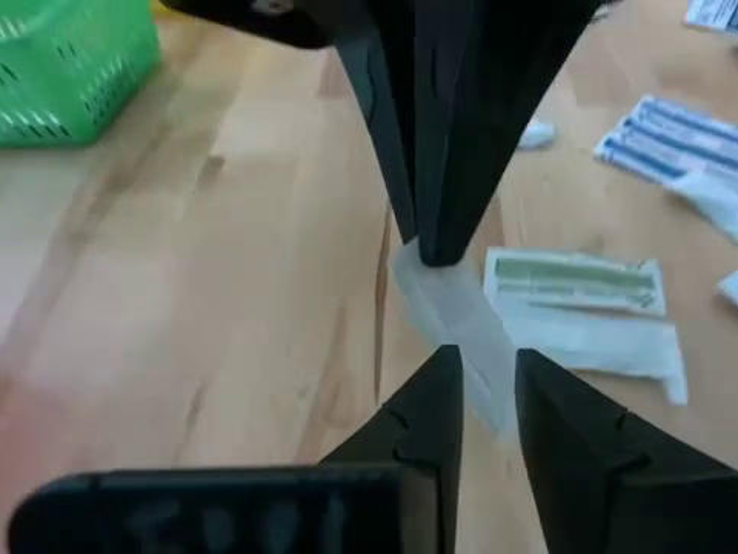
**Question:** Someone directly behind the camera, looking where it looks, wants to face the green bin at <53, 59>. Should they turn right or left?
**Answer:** left

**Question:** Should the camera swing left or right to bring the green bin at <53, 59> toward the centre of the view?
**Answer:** left

